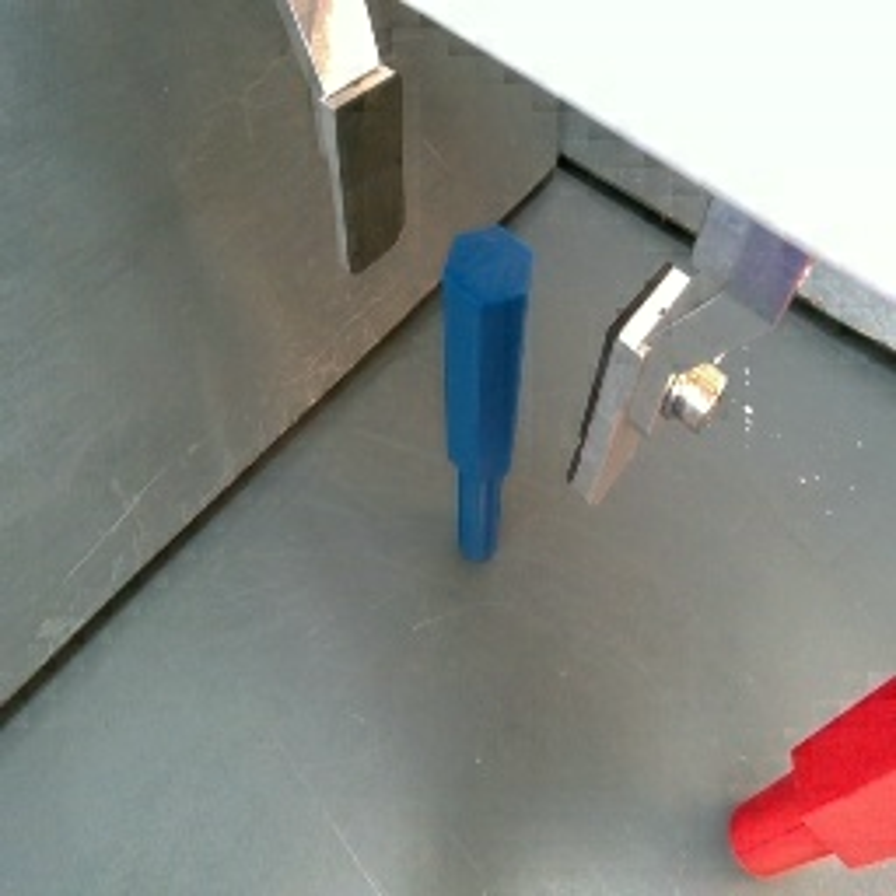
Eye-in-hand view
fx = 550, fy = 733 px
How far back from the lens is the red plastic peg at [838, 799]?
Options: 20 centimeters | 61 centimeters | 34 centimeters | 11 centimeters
11 centimeters
